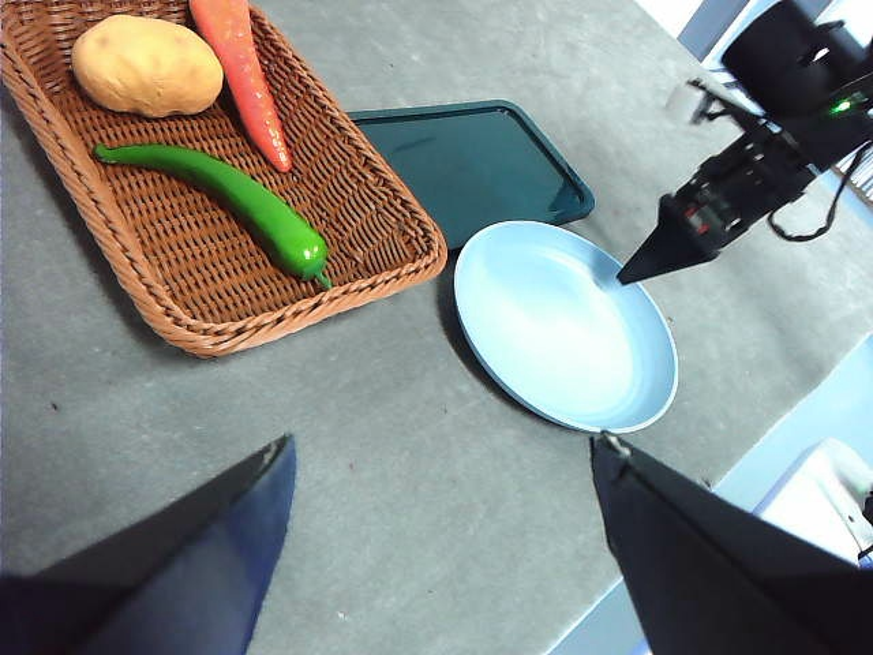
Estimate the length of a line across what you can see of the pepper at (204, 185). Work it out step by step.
Actual size ≈ 14.1 cm
Edge pixels: (135, 144), (326, 258)
Size in pixels = √((326 − 135)² + (258 − 144)²) = 222 px
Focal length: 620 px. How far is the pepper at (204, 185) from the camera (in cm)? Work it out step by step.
Distance = focal length × actual size / size in pixels = 620 × 14.1 / 222 = 39.4 cm
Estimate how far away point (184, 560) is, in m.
0.084
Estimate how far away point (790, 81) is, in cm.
38.5
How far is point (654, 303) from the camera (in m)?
0.536
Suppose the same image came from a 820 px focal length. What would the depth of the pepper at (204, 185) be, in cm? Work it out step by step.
Distance = focal length × actual size / size in pixels = 820 × 14.1 / 222 = 52.1 cm
